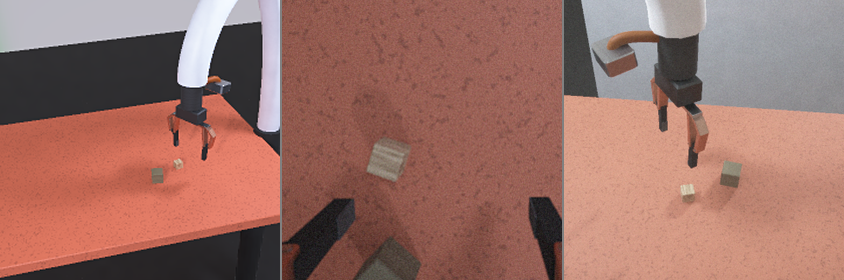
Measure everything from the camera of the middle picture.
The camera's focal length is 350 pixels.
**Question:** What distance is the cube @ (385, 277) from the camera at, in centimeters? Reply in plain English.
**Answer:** Along the camera's viewing axis, the cube @ (385, 277) is 24.2 cm out.

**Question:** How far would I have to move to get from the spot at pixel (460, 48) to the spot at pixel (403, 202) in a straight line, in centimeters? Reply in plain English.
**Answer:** A string stretched from the spot at pixel (460, 48) to the spot at pixel (403, 202) would measure 11.7 cm.

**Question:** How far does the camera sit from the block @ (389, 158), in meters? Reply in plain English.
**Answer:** In this image, the depth of the block @ (389, 158) is roughly 0.234 m.

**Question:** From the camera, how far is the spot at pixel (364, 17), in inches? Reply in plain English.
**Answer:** From the viewpoint of this photo, the spot at pixel (364, 17) is 9.3 in away.

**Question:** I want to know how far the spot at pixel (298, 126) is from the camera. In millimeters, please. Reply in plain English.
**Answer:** The spot at pixel (298, 126) lies at roughly 264 mm from the camera.

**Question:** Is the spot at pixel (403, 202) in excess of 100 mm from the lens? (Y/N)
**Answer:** Y

